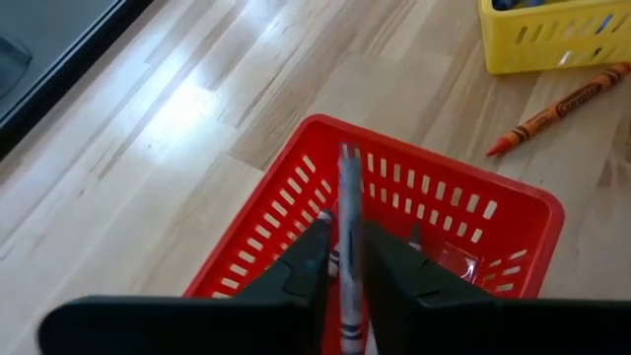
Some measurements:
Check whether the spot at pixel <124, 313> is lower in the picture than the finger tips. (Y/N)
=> Y
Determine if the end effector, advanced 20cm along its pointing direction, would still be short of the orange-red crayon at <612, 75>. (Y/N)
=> N
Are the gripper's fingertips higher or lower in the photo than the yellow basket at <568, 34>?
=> lower
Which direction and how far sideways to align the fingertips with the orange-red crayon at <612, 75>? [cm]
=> 15.7 right
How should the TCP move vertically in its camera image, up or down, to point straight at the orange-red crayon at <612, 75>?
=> up
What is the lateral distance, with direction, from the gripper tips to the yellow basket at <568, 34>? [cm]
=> 12.1 right
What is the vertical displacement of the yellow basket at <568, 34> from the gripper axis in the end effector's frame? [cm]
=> 7.1 up
